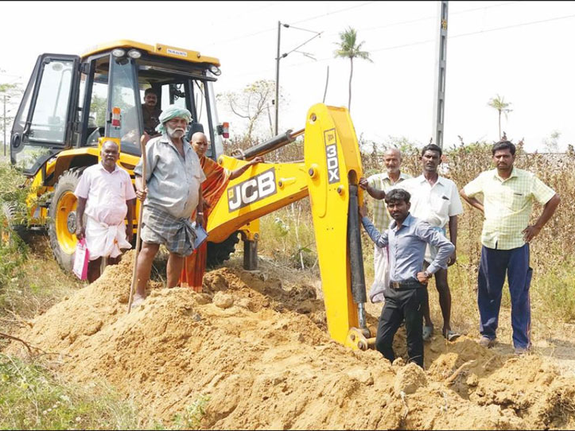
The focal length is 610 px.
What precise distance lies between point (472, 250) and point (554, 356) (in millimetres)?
2472

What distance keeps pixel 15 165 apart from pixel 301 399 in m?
6.31

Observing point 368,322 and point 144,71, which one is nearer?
point 368,322

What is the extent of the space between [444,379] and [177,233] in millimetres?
2431

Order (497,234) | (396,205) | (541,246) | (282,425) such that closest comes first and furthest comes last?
(282,425) < (396,205) < (497,234) < (541,246)

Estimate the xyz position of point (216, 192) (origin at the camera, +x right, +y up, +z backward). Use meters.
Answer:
(-0.69, 0.22, -5.98)

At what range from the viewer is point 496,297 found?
5531 mm

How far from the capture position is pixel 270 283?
6.67 meters

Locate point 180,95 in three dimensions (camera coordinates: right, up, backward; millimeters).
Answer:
(-1406, 1579, -8097)

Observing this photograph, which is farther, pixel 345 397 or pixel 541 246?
pixel 541 246

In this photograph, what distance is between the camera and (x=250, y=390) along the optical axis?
11.8 ft

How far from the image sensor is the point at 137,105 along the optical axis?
7.07 m

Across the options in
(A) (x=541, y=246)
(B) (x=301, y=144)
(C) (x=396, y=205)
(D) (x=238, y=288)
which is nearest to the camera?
(C) (x=396, y=205)

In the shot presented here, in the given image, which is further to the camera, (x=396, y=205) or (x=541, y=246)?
(x=541, y=246)

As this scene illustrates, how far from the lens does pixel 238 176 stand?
18.6 feet

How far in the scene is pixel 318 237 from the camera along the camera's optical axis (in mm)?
4746

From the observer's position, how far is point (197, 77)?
309 inches

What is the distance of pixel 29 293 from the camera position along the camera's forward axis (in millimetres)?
6607

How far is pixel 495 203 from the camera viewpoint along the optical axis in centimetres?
548

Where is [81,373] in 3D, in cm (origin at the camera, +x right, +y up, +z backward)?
(-144, -111, -430)

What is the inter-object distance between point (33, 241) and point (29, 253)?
2.70 feet

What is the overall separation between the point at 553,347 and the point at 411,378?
295cm

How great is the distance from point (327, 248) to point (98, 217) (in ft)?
9.76
